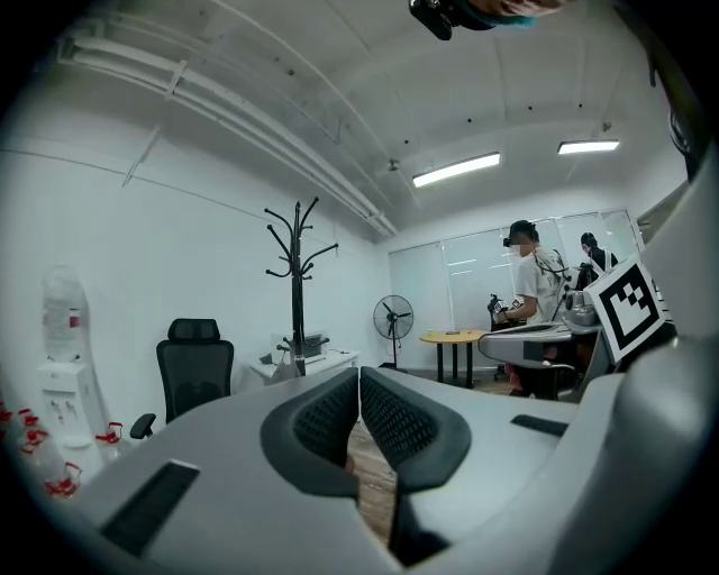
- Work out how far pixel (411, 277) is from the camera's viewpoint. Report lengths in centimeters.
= 330.7
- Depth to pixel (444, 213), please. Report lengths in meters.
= 3.102
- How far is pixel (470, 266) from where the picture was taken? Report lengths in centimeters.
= 274.9
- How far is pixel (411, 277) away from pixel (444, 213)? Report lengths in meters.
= 1.487
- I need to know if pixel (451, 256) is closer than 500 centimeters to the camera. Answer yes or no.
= yes
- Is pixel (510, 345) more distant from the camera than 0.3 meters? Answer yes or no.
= no
